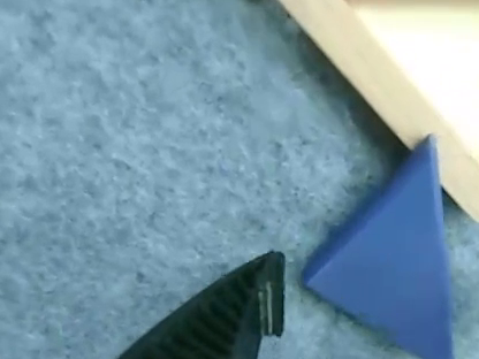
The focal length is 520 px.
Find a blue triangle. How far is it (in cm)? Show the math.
Position in the image: (381, 268)
Opposite edges: (306, 266), (446, 254)
Size in pixels = √((446 − 306)² + (266 − 254)²) = 141 px
Real size ≈ 3.4 cm
Depth = focal length × real size / size in pixels = 520 × 3.4 / 141 = 12.5 cm
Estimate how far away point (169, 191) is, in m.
0.126
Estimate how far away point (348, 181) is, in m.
0.124
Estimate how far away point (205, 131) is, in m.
0.121
